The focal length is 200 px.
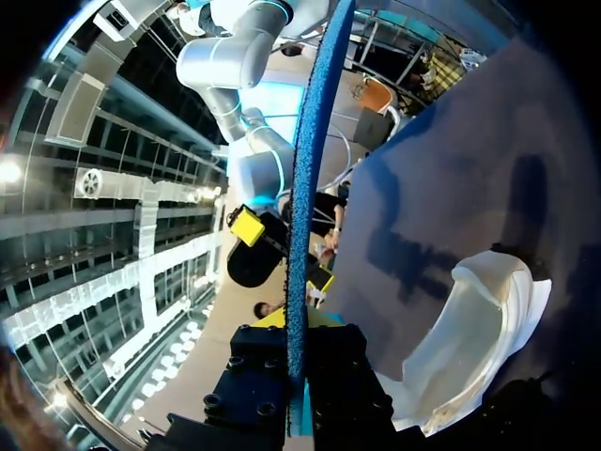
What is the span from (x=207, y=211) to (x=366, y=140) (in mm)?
6816

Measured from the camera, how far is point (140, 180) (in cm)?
328.3

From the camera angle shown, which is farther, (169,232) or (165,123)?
(169,232)

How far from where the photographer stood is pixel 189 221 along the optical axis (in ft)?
20.14

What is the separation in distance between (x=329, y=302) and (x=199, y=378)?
172.0 centimetres

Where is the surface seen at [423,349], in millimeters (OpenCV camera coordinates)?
(119, 114, 135)

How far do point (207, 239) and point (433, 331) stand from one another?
24.573 feet

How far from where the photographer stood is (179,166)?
514.7 cm

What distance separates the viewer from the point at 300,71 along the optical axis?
5.623 feet

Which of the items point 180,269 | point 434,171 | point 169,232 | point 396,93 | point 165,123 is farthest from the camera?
point 180,269

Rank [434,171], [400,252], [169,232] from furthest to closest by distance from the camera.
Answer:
[169,232]
[400,252]
[434,171]

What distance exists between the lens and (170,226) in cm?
522.9

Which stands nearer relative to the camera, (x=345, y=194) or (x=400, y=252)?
(x=400, y=252)

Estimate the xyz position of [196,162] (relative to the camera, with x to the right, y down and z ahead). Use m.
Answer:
(-3.478, -2.319, 5.858)

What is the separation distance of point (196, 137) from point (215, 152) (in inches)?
50.74

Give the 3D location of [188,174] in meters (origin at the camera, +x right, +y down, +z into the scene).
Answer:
(-3.583, -1.810, 5.557)

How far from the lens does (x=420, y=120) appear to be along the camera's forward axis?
36.0 centimetres

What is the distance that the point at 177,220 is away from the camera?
18.320 feet

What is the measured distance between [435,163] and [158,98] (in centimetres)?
554.4

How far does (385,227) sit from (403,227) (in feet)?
0.31

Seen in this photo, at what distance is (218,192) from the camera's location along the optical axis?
7216 mm

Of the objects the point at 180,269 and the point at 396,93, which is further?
the point at 180,269

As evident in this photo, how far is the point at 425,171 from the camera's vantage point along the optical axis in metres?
0.34
